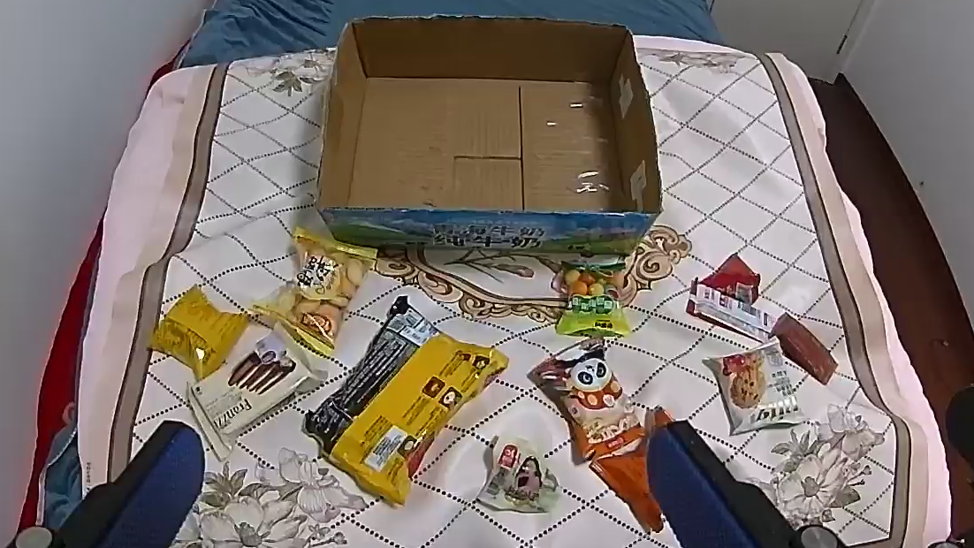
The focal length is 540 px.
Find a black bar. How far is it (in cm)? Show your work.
Position in the image: (371, 373)
Edges: (309, 435), (419, 313)
Span in the image = sqrt((419 - 309)^2 + (435 - 313)^2) = 164 px
Actual span: about 14.7 cm
Distance = focal length * actual span / span in the image = 540 * 14.7 / 164 = 48.4 cm
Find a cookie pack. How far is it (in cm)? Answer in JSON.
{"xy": [760, 386], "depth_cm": 43.2}
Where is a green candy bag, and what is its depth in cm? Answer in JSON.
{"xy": [592, 298], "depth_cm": 52.6}
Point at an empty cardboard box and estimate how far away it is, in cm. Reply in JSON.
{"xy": [632, 161], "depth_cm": 56.1}
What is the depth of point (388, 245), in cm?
56.9
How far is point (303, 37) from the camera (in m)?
1.310
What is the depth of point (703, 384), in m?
0.462
